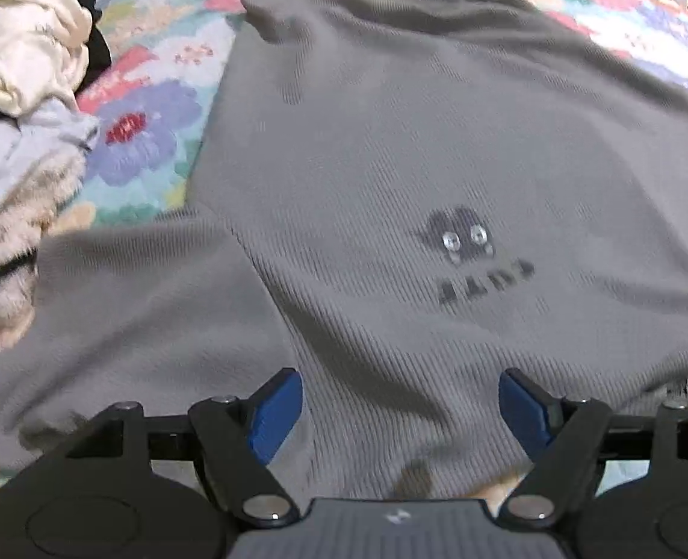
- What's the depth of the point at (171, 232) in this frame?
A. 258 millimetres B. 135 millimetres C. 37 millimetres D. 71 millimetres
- A
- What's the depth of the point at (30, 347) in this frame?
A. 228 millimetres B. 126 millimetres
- A
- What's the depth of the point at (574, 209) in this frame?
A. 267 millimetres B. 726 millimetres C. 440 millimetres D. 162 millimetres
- A
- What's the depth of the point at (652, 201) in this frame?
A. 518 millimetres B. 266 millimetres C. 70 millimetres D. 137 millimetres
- B
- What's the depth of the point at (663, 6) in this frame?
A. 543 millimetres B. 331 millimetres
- A
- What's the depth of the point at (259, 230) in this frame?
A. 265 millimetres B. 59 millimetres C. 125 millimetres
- A
